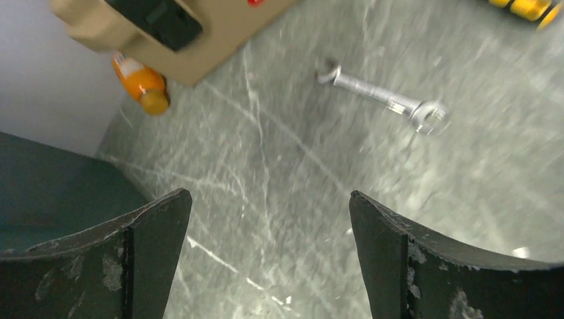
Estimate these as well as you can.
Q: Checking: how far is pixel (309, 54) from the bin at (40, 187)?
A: 14.4 inches
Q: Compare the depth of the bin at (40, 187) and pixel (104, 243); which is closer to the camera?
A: pixel (104, 243)
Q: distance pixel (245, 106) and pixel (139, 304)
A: 14.1 inches
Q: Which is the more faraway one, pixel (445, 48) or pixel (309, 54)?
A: pixel (309, 54)
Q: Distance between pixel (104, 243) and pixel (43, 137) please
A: 21.3 inches
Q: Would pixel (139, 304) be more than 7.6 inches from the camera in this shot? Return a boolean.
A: false
